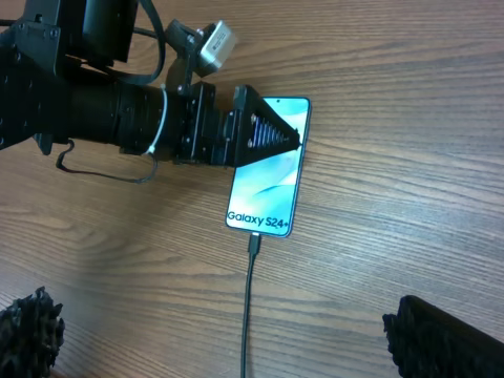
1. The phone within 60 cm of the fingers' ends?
Yes.
